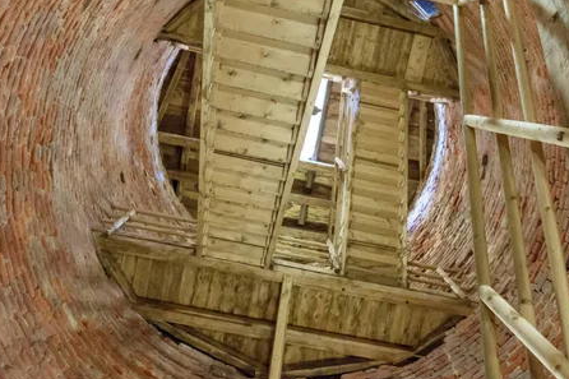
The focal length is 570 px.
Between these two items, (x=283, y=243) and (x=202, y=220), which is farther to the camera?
(x=283, y=243)

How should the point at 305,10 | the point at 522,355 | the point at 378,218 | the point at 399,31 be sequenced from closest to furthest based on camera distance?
the point at 305,10
the point at 522,355
the point at 378,218
the point at 399,31

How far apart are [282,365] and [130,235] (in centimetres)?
226

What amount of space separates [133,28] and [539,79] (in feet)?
14.1

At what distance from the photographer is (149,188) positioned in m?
8.63

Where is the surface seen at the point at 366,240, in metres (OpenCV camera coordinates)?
(0.97, 0.60, 6.80)

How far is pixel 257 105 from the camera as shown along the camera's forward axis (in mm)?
4695

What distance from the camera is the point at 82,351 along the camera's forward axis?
4.80 meters

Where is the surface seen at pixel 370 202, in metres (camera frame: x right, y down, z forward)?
(1.05, 0.15, 6.98)

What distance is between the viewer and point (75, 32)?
4.81 meters

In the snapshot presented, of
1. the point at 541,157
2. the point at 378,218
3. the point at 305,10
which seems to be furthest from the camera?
the point at 378,218

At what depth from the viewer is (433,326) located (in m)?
6.52

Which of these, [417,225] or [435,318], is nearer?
[435,318]

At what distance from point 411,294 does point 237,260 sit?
76.9 inches

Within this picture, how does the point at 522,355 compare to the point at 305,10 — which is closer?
the point at 305,10

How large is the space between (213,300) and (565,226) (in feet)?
12.4

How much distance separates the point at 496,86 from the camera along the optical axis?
3337 millimetres

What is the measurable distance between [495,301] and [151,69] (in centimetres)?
693

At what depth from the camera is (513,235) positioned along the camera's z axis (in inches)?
114

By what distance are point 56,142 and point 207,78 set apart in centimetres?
178

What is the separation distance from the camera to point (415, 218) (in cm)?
929

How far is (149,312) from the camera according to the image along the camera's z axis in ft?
20.8

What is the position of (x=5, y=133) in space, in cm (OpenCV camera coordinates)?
(-201, -41, 412)
